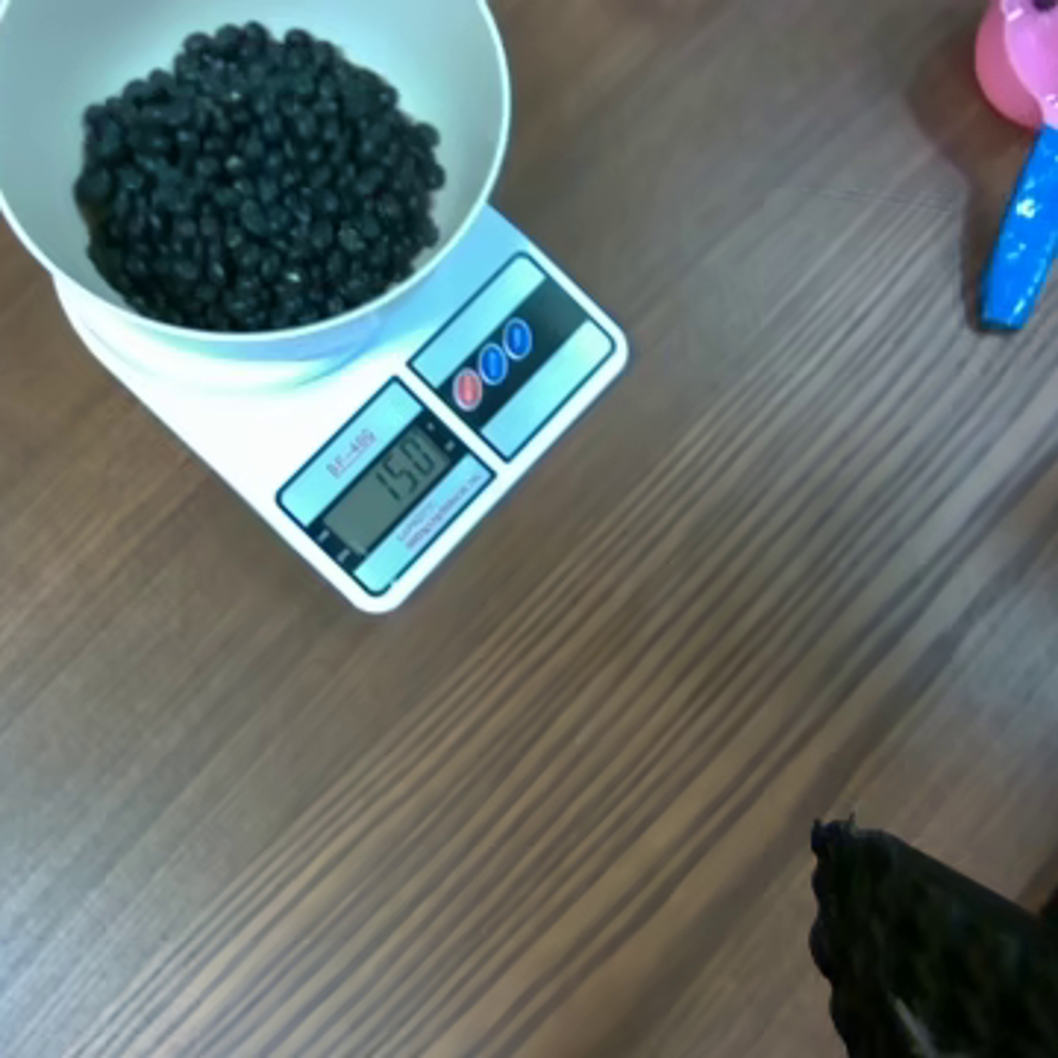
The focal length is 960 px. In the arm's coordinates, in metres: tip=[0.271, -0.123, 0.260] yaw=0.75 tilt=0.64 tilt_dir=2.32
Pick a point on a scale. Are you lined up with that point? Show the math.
Scale: pixel (371, 445)
Where the gripper would land, going straight down: (383, 748)
Offset right in the picture ~ -0.005 m
Offset up in the picture ~ 0.113 m
Picture right, in the arm's axes = (cos(yaw), sin(yaw)) = (cos(0.75), sin(0.75)) = (0.732, 0.682)
Picture up, in the arm's axes = (-sin(yaw), cos(yaw)) = (-0.682, 0.732)
Move = offset right * picture right + offset up * picture up = -0.005 * (0.732, 0.682) + 0.113 * (-0.682, 0.732) = (-0.081, 0.079) m
New position = tip + move = (0.271, -0.123) + (-0.081, 0.079) = (0.190, -0.044) m
Length of the move = sqrt((-0.081)**2 + 0.079**2) = 0.113 m
Lined up (within 0.02 m)? 0.113 >= 0.02, so no
